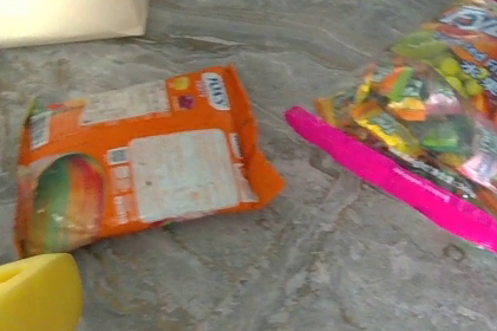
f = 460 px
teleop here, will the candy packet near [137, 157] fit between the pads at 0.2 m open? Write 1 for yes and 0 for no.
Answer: 1
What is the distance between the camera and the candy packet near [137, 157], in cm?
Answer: about 29.4 cm
